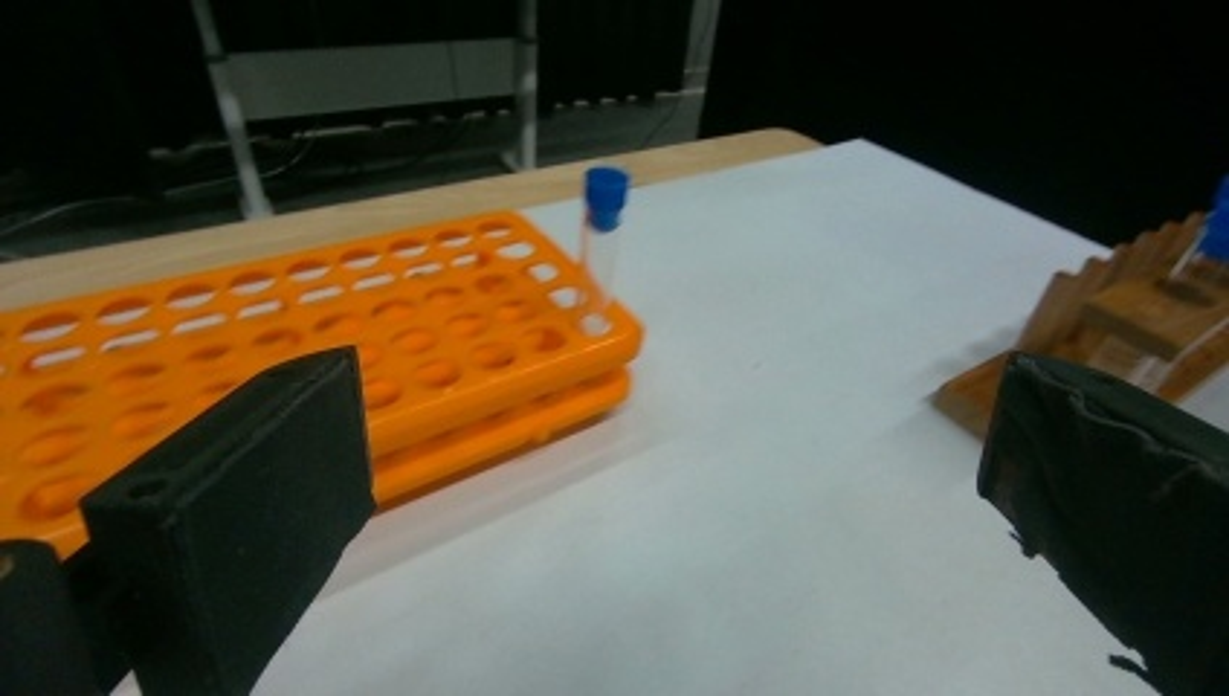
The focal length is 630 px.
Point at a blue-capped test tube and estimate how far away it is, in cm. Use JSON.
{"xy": [607, 181], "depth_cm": 22.2}
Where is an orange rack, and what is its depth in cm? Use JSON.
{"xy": [450, 297], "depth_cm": 27.6}
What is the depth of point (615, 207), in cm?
22.6
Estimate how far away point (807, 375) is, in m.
0.329
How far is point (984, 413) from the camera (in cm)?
29.7
